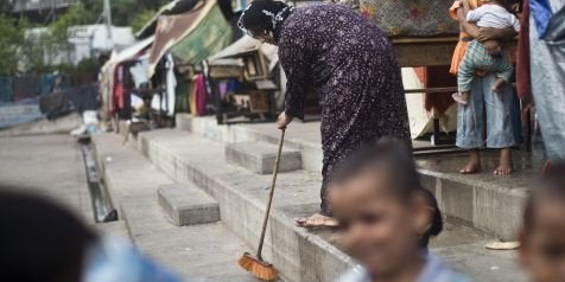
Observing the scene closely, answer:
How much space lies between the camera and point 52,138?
2455cm

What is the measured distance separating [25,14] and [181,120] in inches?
1882

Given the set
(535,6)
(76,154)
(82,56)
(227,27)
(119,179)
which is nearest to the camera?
(535,6)

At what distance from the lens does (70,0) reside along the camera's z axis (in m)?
61.2

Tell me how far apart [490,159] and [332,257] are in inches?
75.9

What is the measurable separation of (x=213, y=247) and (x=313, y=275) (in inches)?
71.8

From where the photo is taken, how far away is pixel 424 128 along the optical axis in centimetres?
675

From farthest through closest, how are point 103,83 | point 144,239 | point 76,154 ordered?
1. point 103,83
2. point 76,154
3. point 144,239

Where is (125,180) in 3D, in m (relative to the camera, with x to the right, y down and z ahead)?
(-2.03, 0.51, 10.32)

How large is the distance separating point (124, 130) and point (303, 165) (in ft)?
38.9

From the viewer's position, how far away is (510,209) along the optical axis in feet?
13.2

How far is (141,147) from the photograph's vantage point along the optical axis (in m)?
14.0

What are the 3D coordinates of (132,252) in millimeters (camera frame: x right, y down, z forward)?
(-252, 188, 1340)

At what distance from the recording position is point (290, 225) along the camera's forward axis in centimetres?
478

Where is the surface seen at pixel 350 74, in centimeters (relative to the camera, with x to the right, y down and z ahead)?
(38, -37, 439)

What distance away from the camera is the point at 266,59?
427 inches

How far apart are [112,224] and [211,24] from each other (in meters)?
6.33

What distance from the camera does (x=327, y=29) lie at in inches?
176

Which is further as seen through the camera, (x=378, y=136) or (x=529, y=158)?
(x=529, y=158)

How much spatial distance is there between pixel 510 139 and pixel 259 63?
6.52m

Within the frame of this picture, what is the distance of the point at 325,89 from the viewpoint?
4535mm

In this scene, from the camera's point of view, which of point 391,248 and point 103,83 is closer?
point 391,248

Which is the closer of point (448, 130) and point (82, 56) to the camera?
point (448, 130)
